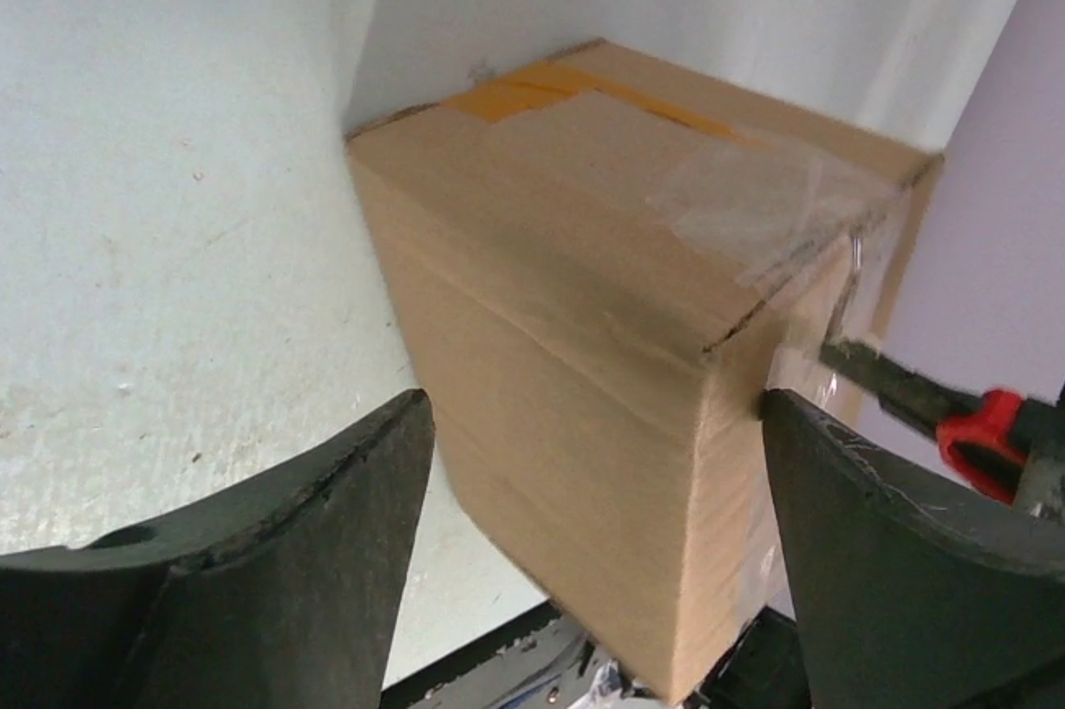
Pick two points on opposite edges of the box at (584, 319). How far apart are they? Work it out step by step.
Real size ≈ 16.7 cm
Edge pixels: (502, 551), (675, 65)
Size in the image = √((675 - 502)² + (551 - 65)²) = 516 px
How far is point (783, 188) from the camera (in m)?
0.162
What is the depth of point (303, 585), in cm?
8.5
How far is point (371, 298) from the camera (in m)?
0.211
